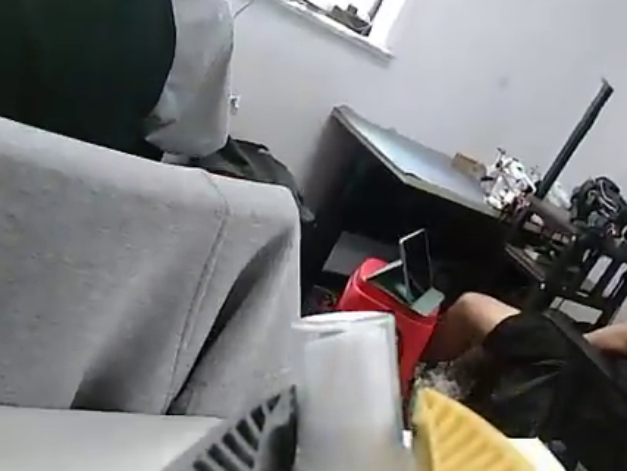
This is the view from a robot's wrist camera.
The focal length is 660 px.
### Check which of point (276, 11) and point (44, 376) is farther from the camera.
point (276, 11)

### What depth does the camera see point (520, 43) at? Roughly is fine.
99 inches

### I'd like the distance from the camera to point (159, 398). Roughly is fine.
21 inches

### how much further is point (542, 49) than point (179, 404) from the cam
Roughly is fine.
78 inches

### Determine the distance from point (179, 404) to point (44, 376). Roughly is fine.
5 inches

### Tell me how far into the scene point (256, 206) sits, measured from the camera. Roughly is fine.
20 inches

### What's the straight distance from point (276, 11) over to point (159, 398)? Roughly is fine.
72 inches

